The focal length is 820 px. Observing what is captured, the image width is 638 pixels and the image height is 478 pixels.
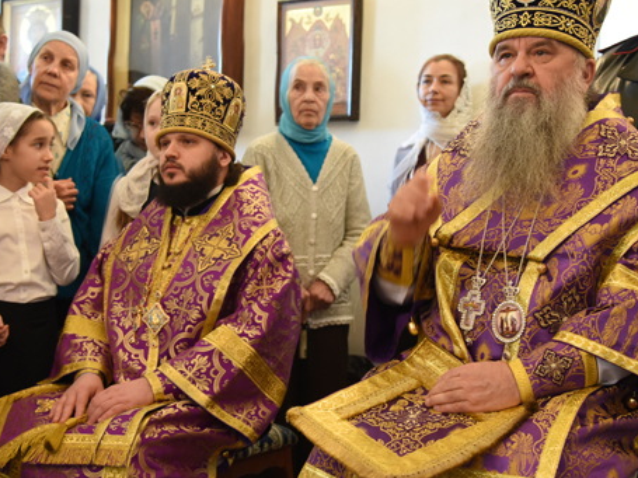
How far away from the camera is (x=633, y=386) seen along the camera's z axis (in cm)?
211

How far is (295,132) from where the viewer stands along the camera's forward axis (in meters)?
4.33

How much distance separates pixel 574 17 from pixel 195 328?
1626 millimetres

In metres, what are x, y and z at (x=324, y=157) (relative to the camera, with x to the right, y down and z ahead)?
(0.03, -0.43, 4.37)

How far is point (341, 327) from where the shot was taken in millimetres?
4223

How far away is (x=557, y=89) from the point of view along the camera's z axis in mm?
2306

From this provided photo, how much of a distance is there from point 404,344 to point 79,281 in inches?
59.8

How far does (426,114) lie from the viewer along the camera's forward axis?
468 centimetres

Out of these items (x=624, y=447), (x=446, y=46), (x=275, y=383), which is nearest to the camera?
(x=624, y=447)

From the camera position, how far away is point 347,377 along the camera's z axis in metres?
4.37

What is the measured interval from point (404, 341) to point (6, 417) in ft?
5.75

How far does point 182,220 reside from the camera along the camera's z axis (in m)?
3.21

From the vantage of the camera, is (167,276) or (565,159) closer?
(565,159)

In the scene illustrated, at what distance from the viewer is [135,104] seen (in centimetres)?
463

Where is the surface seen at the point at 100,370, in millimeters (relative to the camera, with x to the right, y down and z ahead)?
(-789, 476, 2999)

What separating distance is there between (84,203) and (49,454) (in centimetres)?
160

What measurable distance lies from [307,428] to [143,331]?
1.16 metres

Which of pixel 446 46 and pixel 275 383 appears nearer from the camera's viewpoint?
pixel 275 383

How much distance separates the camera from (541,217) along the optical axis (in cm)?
227

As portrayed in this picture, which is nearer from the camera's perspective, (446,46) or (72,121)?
(72,121)

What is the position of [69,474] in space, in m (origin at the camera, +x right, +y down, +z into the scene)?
(-0.78, 0.73, 2.59)

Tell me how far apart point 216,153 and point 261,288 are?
588 mm

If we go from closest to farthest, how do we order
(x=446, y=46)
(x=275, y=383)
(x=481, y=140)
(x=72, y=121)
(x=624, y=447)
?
(x=624, y=447)
(x=481, y=140)
(x=275, y=383)
(x=72, y=121)
(x=446, y=46)
